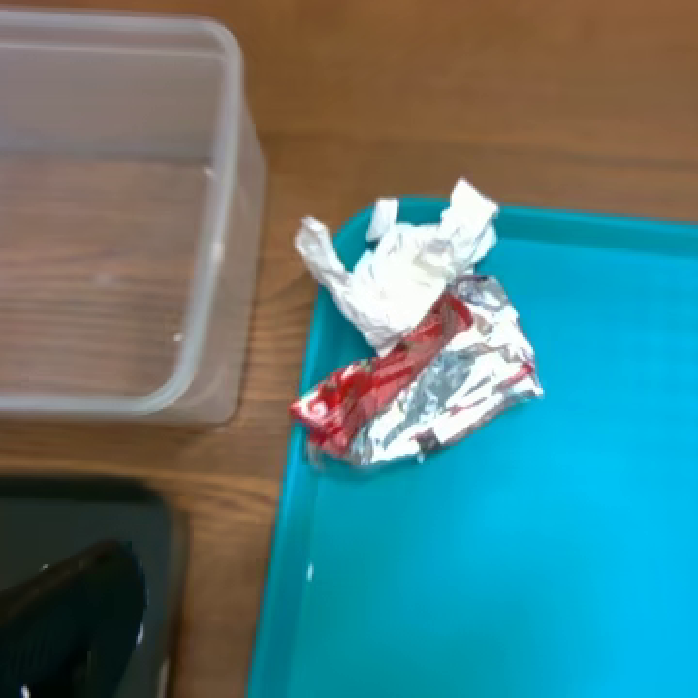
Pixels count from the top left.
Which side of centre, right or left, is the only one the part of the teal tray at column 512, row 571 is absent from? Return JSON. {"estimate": "left"}
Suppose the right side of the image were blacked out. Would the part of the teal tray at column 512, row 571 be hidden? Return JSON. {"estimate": "yes"}
